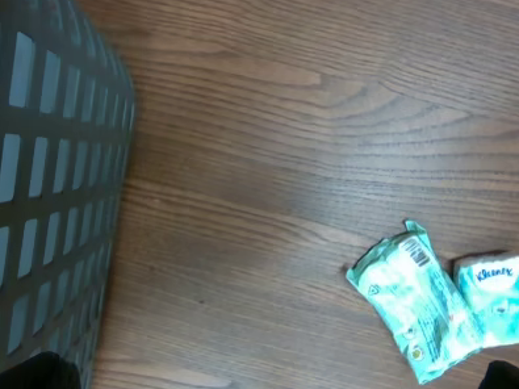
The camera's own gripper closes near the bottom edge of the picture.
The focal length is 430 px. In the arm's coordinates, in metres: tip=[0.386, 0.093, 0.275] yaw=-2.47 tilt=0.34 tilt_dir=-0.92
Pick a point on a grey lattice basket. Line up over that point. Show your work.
Grey lattice basket: at (38, 107)
Where the gripper would land: (272, 229)
Gap right in the image ≈ -0.096 m
Gap up in the image ≈ 0.072 m
Image right, in the arm's axes = (cos(yaw), sin(yaw)) = (cos(-2.47), sin(-2.47)) = (-0.783, -0.622)
Image up, in the arm's axes = (-sin(yaw), cos(yaw)) = (0.622, -0.783)
Move = gap right · image right + gap up · image up = -0.096 · (-0.783, -0.622) + 0.072 · (0.622, -0.783) = (0.120, 0.003) m
New position = tip + move = (0.386, 0.093) + (0.120, 0.003) = (0.506, 0.096) m
Distance to move = √(0.120² + 0.003²) = 0.120 m
Lined up already (within 0.02 m)? 0.120 ≥ 0.02, so no
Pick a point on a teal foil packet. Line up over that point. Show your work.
Teal foil packet: at (397, 275)
Where the gripper would land: (272, 229)
Gap right in the image ≈ 0.105 m
Gap up in the image ≈ -0.035 m
Image right, in the arm's axes = (cos(yaw), sin(yaw)) = (cos(-2.47), sin(-2.47)) = (-0.783, -0.622)
Image up, in the arm's axes = (-sin(yaw), cos(yaw)) = (0.622, -0.783)
Move = gap right · image right + gap up · image up = 0.105 · (-0.783, -0.622) + (-0.035) · (0.622, -0.783) = (-0.104, -0.038) m
New position = tip + move = (0.386, 0.093) + (-0.104, -0.038) = (0.282, 0.055) m
Distance to move = √((-0.104)² + (-0.038)²) = 0.111 m
Lined up already (within 0.02 m)? 0.111 ≥ 0.02, so no
